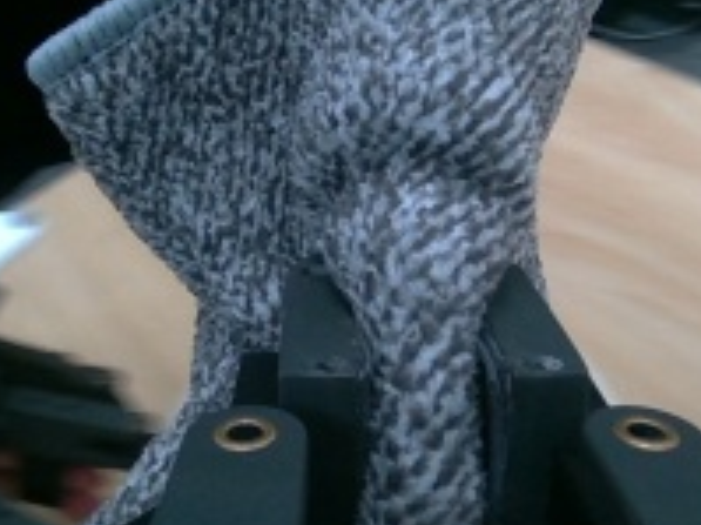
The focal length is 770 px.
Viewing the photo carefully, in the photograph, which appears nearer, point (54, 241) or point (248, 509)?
point (248, 509)

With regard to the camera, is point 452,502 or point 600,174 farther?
point 600,174

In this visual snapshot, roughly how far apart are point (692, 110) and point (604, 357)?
0.164 m

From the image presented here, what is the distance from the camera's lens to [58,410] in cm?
23.8

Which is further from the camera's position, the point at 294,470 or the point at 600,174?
the point at 600,174

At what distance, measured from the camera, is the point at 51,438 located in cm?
23.7

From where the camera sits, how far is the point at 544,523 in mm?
77

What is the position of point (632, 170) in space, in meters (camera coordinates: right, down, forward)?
(0.138, -0.045, 0.378)

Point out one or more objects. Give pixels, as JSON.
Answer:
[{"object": "grey sock", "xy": [368, 110]}]

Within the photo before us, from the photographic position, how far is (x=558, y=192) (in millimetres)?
378

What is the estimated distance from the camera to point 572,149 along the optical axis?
397mm

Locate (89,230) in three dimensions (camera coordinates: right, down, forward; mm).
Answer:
(-147, -18, 428)

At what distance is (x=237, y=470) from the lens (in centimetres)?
6.6

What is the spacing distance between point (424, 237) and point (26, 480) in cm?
21.2

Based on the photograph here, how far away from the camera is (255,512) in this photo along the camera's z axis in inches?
2.37

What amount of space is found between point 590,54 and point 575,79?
0.024 m

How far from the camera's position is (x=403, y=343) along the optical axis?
8.0cm
